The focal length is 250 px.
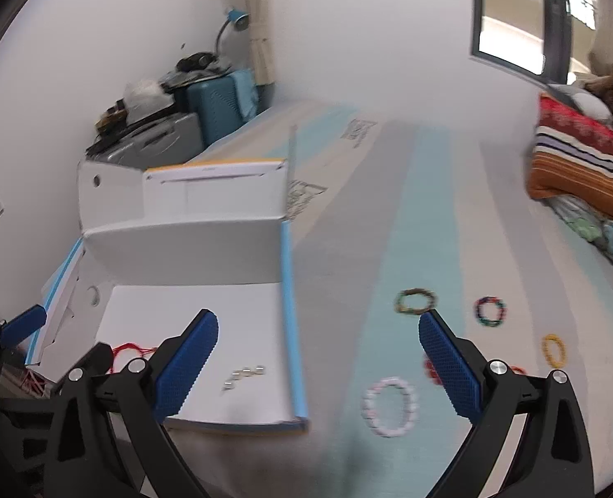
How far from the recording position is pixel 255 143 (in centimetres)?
83.5

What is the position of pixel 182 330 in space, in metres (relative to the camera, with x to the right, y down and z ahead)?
(-0.176, 0.115, 0.314)

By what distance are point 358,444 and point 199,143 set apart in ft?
3.480

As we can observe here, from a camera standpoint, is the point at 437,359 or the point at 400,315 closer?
the point at 437,359

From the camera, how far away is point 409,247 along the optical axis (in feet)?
1.464

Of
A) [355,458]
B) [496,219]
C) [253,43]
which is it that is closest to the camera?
[355,458]

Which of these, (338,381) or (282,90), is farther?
(282,90)

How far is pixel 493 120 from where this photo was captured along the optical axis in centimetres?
82.2

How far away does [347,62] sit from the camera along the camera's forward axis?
94.8 centimetres

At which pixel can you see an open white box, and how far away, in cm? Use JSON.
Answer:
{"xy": [182, 243], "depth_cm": 31.7}

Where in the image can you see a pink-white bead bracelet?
(391, 406)

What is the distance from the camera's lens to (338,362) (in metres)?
0.289

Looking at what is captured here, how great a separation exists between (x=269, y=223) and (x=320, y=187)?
0.341 metres

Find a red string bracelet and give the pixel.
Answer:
(131, 350)

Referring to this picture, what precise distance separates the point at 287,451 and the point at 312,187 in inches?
21.71

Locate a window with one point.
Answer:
(516, 19)

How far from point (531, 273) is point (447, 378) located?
1.701 ft

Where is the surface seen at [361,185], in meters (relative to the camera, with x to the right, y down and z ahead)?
(0.139, -0.162, 0.627)

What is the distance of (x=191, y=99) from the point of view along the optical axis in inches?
32.66

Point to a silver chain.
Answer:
(237, 374)

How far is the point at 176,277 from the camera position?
35.7cm

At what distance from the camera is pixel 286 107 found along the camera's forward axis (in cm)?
107.8
